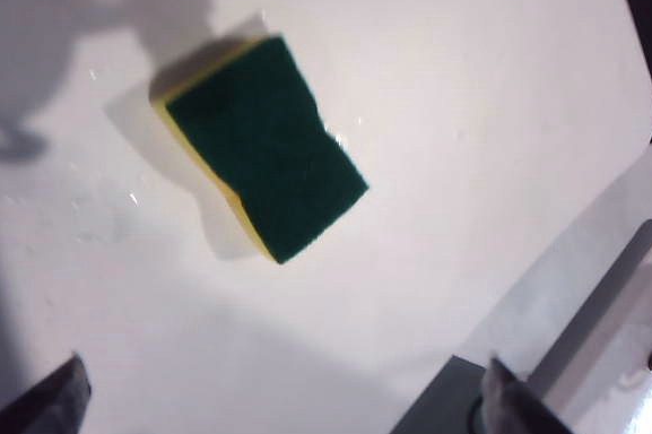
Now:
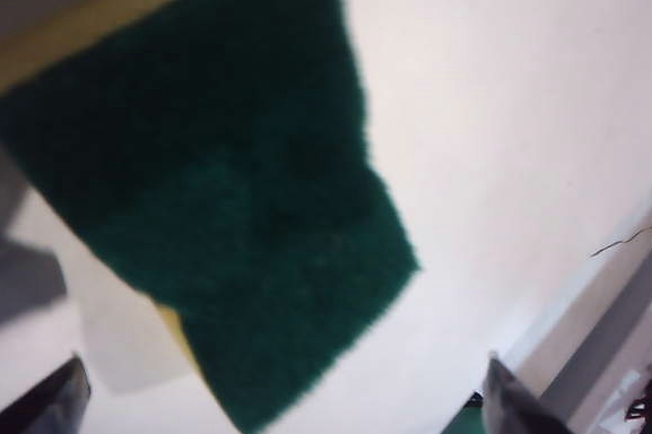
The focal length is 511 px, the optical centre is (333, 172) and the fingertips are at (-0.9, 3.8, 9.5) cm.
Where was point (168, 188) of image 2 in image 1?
[228, 132]
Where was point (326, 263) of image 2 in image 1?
[307, 176]
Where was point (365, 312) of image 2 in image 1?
[334, 205]
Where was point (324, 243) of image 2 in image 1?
[305, 166]
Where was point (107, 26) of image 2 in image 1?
[201, 78]
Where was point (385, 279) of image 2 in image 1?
[344, 188]
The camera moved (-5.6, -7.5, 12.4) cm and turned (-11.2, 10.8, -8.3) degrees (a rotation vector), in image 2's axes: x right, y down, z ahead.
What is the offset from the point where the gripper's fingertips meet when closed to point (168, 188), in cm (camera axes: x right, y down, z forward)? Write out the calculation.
Same point in image 1: (228, 132)
Lens distortion: small
With the camera's turn undone = (228, 132) rotated by (11.2, -10.8, 8.3) degrees = (131, -1)
Disparity in y = -1 − 188 = -189 px
Pixels from centre = -1 − 172 = -173 px
Depth = (focal length × move down − pixels from centre × move ahead) ÷ disparity = (511 × (-7.5) − (-173) × 12.4) ÷ (-189) = (-3832.5 − (-2145.2)) ÷ (-189) = -1687.3 ÷ (-189) = 8.9 cm
Right of the camera = (x − centre x) × depth ÷ focal length = (168 − 333) × 8.9 ÷ 511 = -2.9 cm
Down from the camera = (y − centre y) × depth ÷ focal length = (188 − 172) × 8.9 ÷ 511 = 0.3 cm
From the fingertips = (right, down, depth) − fingertips = (-2.9, 0.3, 8.9) − (-0.9, 3.8, 9.5) = (-2.0, -3.5, -0.6) cm
Is that point where the fingertips would close? no
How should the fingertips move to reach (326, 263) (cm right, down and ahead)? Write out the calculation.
Same point in image 1: (307, 176)
Lens distortion: small
With the camera's turn undone = (307, 176) rotated by (11.2, -10.8, 8.3) degrees = (214, 62)
Disparity in y = 62 − 263 = -201 px
Pixels from centre = 62 − 172 = -110 px
Depth = (focal length × move down − pixels from centre × move ahead) ÷ disparity = (511 × (-7.5) − (-110) × 12.4) ÷ (-201) = (-3832.5 − (-1364)) ÷ (-201) = -2468.5 ÷ (-201) = 12.3 cm
Right of the camera = (x − centre x) × depth ÷ focal length = (326 − 333) × 12.3 ÷ 511 = -0.2 cm
Down from the camera = (y − centre y) × depth ÷ focal length = (263 − 172) × 12.3 ÷ 511 = 2.2 cm
From the fingertips = (right, down, depth) − fingertips = (-0.2, 2.2, 12.3) − (-0.9, 3.8, 9.5) = (0.7, -1.6, 2.8) cm
Is that point where the fingertips would close? no
